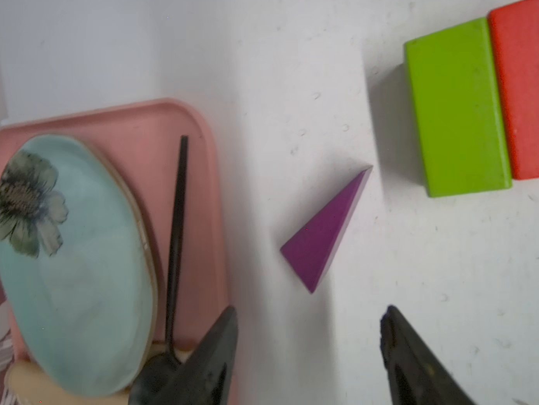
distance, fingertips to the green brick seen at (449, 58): 0.104 metres
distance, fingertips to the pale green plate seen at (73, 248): 0.242 metres
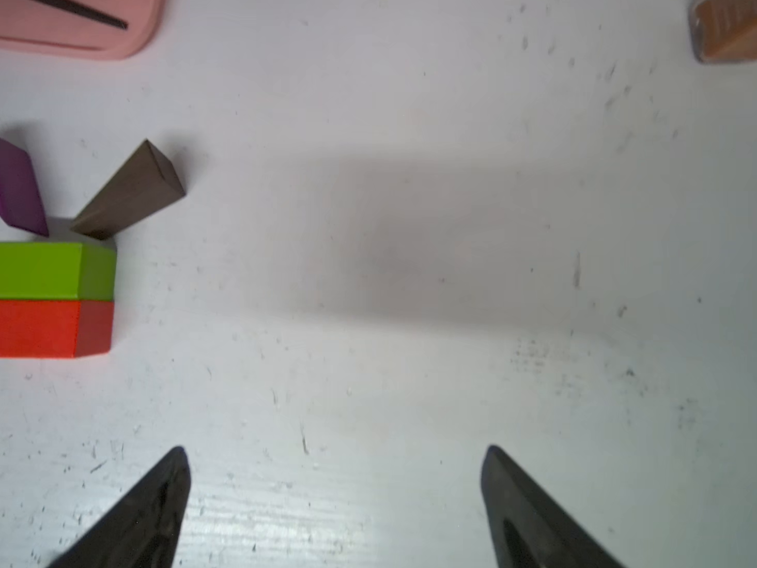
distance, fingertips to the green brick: 0.203 metres
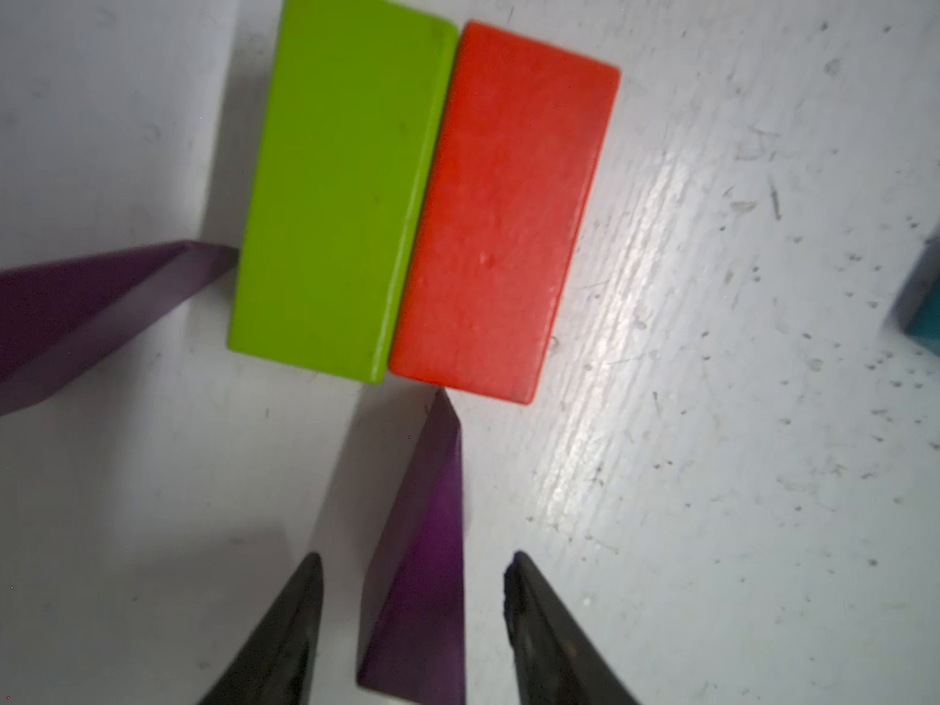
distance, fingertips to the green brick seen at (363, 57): 0.100 metres
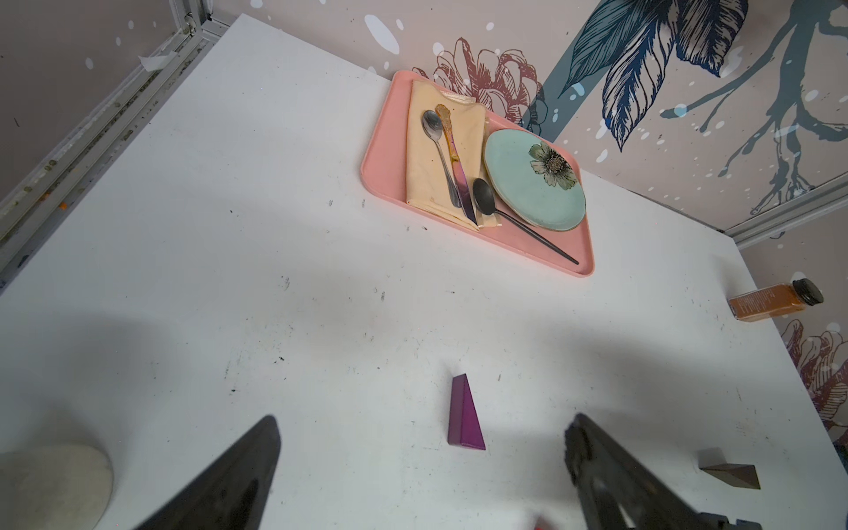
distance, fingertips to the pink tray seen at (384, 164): 0.362 metres
